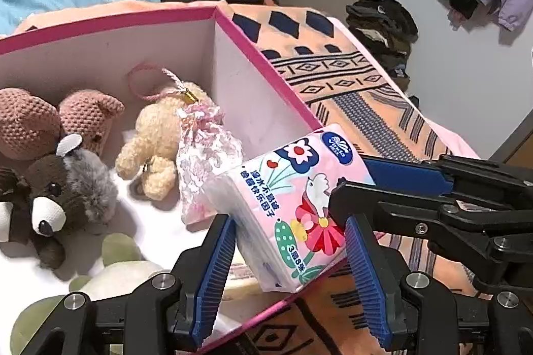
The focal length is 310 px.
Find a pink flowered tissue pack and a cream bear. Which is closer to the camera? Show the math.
Pink flowered tissue pack: at (295, 206), depth ≈ 12.0 cm
Cream bear: at (153, 150), depth ≈ 23.5 cm
Compare the depths: 12.0 < 23.5
Answer: pink flowered tissue pack
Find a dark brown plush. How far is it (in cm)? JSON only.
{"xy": [31, 206], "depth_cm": 14.2}
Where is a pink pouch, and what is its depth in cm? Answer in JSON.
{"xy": [204, 160], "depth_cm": 23.5}
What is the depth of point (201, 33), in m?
0.271
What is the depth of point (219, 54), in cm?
27.8
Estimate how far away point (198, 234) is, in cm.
23.0
